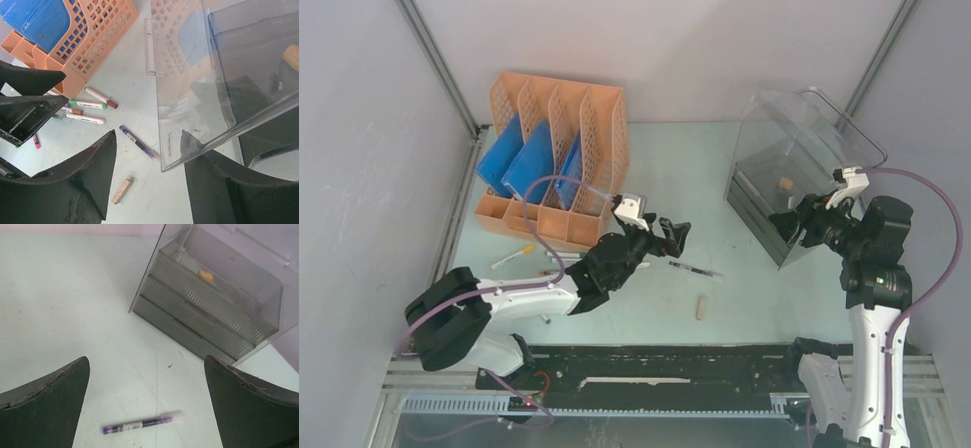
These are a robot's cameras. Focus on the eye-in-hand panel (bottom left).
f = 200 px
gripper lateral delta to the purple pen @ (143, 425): 0.6 centimeters to the left
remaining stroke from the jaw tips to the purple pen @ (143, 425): 1.0 centimeters
